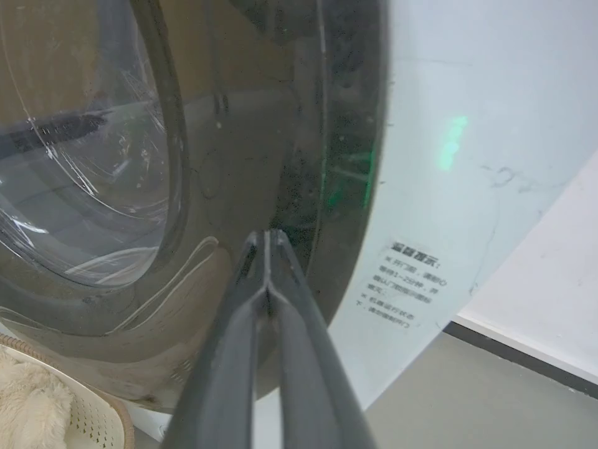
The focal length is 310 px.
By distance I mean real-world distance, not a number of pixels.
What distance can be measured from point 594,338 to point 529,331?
0.426 feet

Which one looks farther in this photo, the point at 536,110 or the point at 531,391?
the point at 531,391

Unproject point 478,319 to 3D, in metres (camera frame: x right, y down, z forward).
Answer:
(0.417, 0.223, 0.757)

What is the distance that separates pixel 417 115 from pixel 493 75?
0.083ft

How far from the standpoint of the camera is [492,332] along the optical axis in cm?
76.7

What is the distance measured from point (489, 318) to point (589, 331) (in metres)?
0.200

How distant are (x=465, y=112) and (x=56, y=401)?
450 millimetres

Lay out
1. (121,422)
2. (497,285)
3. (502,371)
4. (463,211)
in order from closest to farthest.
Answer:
(463,211), (121,422), (497,285), (502,371)

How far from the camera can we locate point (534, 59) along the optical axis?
0.100 m

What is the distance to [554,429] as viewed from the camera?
0.706 meters

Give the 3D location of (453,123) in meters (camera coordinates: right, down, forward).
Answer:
(0.055, -0.036, 0.114)

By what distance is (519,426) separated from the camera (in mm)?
686

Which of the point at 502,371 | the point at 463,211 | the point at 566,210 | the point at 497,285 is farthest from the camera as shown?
the point at 502,371

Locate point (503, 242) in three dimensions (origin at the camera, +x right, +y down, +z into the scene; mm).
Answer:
(81, 7, 130)

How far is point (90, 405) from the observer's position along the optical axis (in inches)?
12.82

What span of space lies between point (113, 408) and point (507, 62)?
0.453m

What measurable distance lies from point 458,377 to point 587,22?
821mm

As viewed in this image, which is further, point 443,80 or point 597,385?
point 597,385

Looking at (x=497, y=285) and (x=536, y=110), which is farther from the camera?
(x=497, y=285)

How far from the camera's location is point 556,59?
0.325 feet

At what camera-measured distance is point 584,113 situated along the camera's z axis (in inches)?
4.11

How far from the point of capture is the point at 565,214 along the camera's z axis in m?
0.599

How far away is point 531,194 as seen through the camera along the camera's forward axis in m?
0.119
